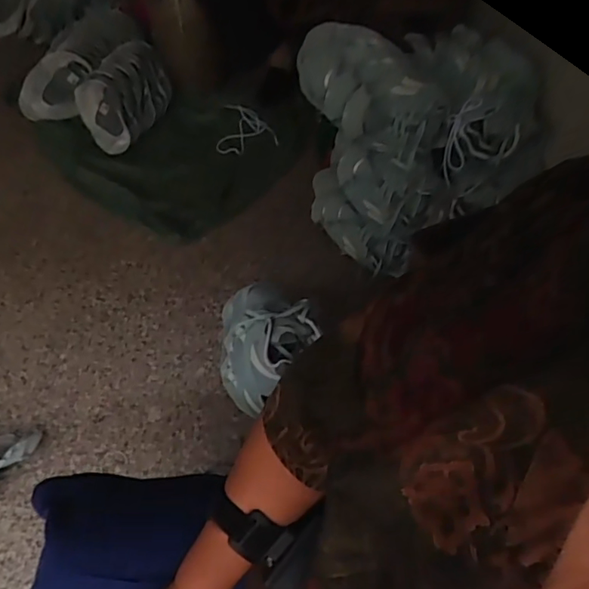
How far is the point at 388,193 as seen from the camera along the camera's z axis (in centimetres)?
111.2

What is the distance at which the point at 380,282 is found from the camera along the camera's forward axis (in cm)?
121.0

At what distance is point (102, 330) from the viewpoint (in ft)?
3.747

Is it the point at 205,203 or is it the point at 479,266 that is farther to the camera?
the point at 205,203

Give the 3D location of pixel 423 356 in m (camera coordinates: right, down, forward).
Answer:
(0.069, 0.033, 0.290)

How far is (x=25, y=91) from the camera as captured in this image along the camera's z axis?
1577 mm

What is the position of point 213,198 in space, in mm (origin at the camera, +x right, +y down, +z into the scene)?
(-223, -264, 1480)

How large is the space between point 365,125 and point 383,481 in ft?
2.707

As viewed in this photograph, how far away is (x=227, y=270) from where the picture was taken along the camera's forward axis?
1261 millimetres

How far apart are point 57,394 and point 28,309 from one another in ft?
0.824

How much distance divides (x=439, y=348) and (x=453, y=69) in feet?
3.228

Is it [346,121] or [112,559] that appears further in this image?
[346,121]

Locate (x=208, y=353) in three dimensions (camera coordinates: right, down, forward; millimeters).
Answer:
(-179, 122, 1128)

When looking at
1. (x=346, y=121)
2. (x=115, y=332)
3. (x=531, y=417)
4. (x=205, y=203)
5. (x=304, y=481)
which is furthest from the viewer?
(x=205, y=203)

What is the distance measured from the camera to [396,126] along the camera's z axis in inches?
40.17

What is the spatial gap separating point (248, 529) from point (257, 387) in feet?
1.580

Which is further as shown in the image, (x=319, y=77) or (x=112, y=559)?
(x=319, y=77)

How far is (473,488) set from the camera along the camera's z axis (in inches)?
10.11

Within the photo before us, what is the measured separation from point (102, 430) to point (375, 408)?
82.5 centimetres

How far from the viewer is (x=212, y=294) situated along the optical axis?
1224 mm

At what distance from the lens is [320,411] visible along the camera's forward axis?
409mm

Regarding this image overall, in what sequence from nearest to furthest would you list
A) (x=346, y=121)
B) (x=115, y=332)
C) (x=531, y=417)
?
1. (x=531, y=417)
2. (x=346, y=121)
3. (x=115, y=332)

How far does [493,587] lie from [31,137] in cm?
161.4
